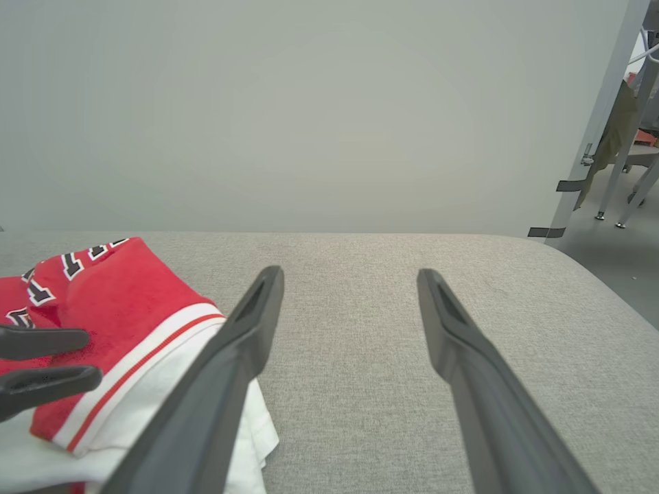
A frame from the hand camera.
How far is point (447, 427) from where the picture was taken? Use metres. -> Approximately 0.206 m.
For this image, is point (469, 211) less than 0.34 m away from the camera? -> No.
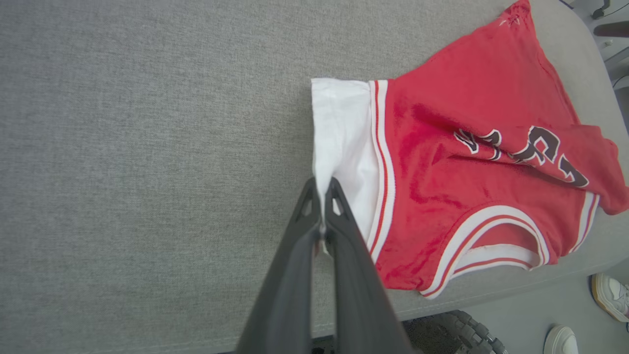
How far is point (244, 233) from where the picture was taken? Use metres. -> Approximately 0.161 m.
For this image, is point (394, 245) less than 0.36 m away from the camera? -> Yes.
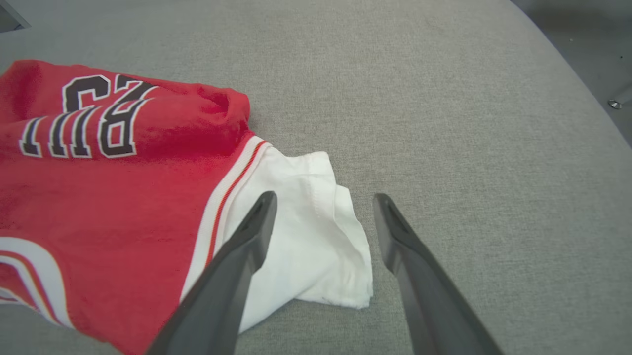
How far is point (332, 214) from where the picture was taken? Use metres. -> Approximately 0.157 m.
For this image, is point (467, 242) less than 0.12 m away from the camera? -> No.
